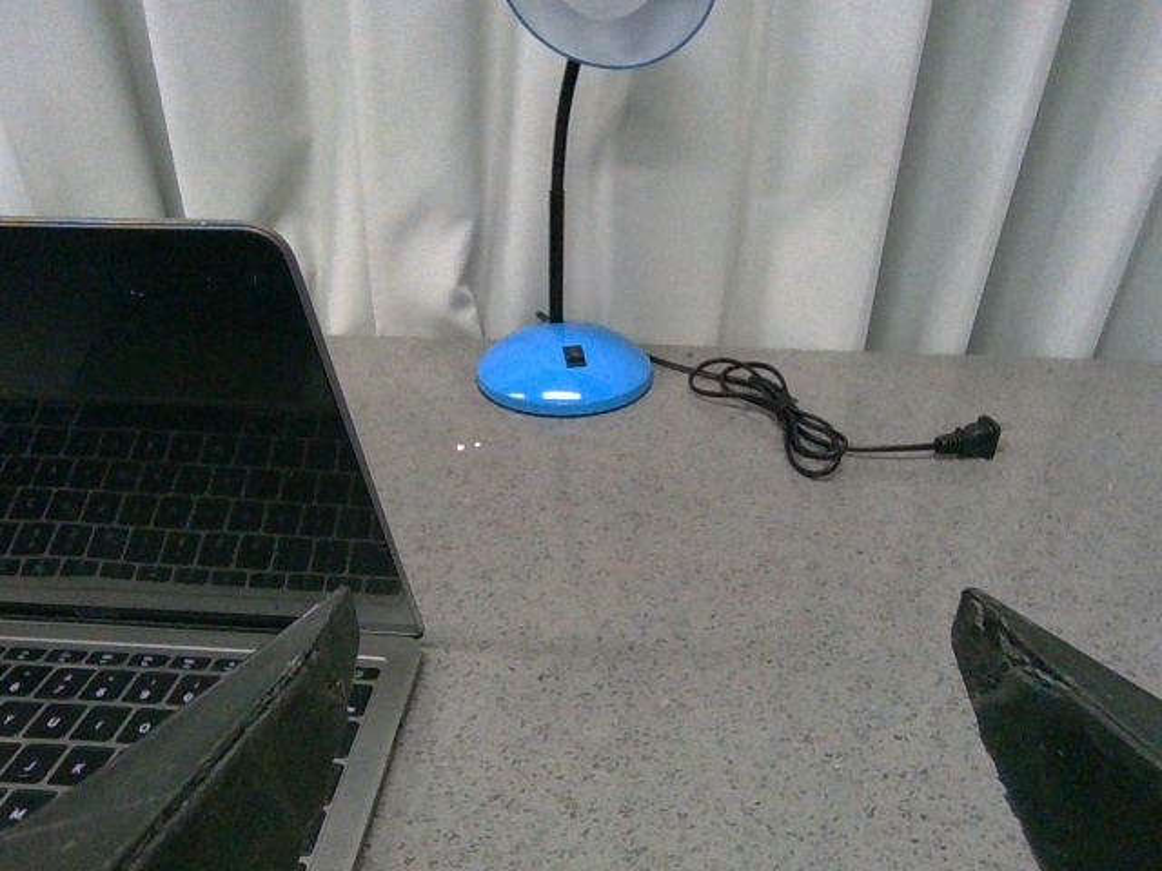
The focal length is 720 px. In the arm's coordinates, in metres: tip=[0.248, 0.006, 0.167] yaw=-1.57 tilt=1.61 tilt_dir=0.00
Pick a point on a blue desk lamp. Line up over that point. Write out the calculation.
Blue desk lamp: pixel (558, 367)
Spot straight below the gripper: below the image
Error right in the image ≈ -0.029 m
Error up in the image ≈ 0.428 m
Image right, in the arm's axes = (cos(yaw), sin(yaw)) = (cos(-1.57), sin(-1.57)) = (0.001, -1.000)
Image up, in the arm's axes = (-sin(yaw), cos(yaw)) = (1.000, 0.001)
Move = error right × image right + error up × image up = -0.029 × (0.001, -1.000) + 0.428 × (1.000, 0.001) = (0.428, 0.029) m
Target = tip + move = (0.248, 0.006) + (0.428, 0.029) = (0.676, 0.035) m
Distance to move = √(0.428² + 0.029²) = 0.429 m
Lined up to begin with (within 0.02 m)? 0.429 ≥ 0.02, so no
